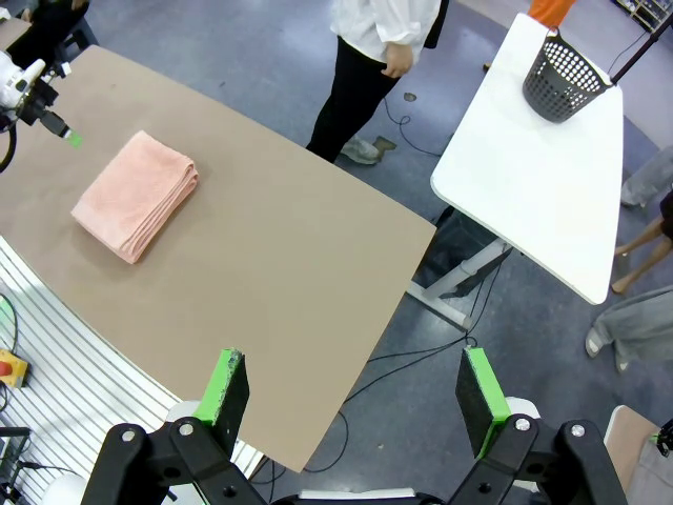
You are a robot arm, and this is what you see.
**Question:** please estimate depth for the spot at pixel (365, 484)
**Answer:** 1.429 m.

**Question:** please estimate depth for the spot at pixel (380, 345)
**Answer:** 1.649 m.

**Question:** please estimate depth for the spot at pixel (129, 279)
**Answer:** 0.699 m.

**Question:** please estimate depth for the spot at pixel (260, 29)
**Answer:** 2.170 m.

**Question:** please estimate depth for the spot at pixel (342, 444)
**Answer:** 1.482 m.

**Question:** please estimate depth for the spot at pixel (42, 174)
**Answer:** 0.740 m.

